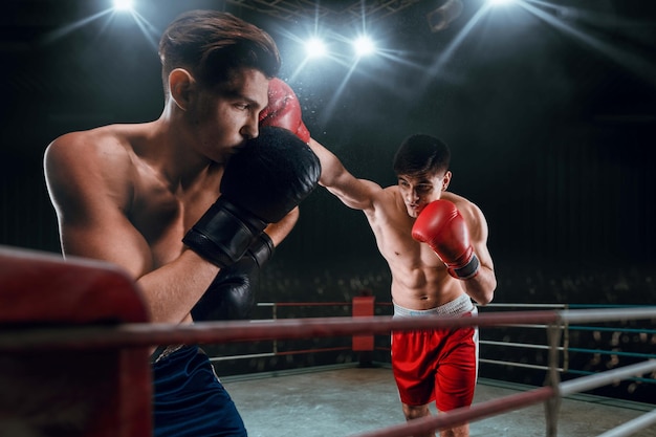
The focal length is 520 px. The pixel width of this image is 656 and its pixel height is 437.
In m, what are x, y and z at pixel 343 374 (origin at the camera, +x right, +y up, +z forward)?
(0.15, -1.55, 5.17)

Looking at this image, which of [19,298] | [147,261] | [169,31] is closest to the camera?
[19,298]

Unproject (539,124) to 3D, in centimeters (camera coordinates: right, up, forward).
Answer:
(191, 85, 470)

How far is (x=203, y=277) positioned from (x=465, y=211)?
5.98ft

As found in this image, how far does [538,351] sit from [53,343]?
4.83 m

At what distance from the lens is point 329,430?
3.17 metres

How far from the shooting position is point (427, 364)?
2193mm

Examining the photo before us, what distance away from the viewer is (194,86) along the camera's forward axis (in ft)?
4.06

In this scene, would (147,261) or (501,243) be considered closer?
(147,261)

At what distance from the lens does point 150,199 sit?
3.92 feet

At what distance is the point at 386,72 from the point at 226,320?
5083 millimetres

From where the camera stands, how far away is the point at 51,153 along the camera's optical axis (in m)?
1.06

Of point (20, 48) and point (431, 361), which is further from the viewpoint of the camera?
point (20, 48)

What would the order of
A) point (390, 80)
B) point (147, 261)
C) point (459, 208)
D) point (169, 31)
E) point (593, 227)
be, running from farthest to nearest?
1. point (390, 80)
2. point (593, 227)
3. point (459, 208)
4. point (169, 31)
5. point (147, 261)

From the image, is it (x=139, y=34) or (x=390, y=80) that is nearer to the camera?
(x=139, y=34)

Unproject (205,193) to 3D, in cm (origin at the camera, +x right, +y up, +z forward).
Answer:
(-32, 7, 135)

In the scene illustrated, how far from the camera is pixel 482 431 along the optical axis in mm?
3154

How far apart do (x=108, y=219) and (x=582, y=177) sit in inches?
165

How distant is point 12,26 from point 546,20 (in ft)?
15.1

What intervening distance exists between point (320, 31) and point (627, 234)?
3.34 meters

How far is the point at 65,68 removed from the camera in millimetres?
4586

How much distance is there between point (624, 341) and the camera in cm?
401

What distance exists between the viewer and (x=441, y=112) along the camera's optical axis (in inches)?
216
